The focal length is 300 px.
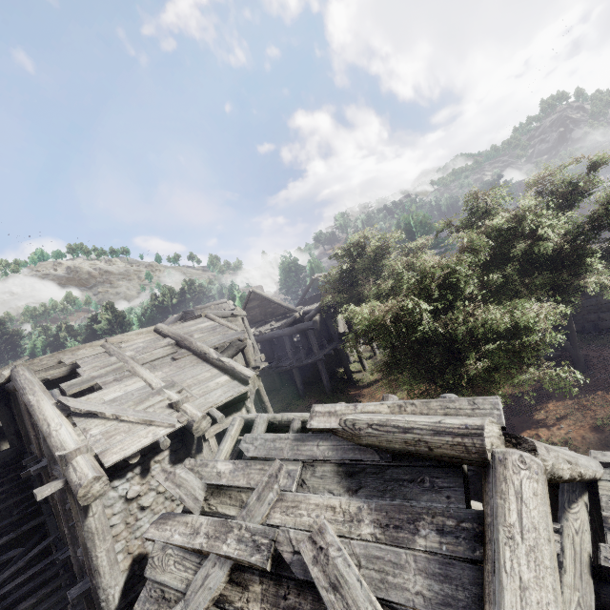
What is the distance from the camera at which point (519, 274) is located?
12.2 metres

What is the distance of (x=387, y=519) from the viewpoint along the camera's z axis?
3.09 m

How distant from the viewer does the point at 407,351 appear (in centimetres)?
1022

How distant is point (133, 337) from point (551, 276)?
1572cm

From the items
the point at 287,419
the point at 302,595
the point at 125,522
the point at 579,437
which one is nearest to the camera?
the point at 302,595

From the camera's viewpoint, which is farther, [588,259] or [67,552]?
[588,259]

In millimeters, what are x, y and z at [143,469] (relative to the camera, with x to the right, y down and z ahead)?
(-4033, 4104, 7613)

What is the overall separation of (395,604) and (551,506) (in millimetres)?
6837

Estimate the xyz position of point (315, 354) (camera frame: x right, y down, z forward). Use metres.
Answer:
(0.73, 3.28, 20.38)

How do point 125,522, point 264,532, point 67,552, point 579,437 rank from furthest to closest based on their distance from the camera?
point 579,437, point 67,552, point 125,522, point 264,532

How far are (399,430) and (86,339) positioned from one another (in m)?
78.5

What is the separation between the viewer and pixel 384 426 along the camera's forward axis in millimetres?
3584

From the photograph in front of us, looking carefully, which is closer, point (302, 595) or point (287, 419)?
point (302, 595)

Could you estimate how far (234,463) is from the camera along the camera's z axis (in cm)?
474

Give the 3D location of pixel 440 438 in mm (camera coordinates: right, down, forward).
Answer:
(1358, 1339, 3049)

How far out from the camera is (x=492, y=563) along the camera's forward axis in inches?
90.4

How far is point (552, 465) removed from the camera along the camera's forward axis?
3.08 metres

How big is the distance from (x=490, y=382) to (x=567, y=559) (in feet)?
13.5

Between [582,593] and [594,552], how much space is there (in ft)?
12.6

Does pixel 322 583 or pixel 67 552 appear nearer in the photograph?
pixel 322 583

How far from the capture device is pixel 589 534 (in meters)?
4.90

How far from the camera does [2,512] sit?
39.5ft

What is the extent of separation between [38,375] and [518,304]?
18667 mm
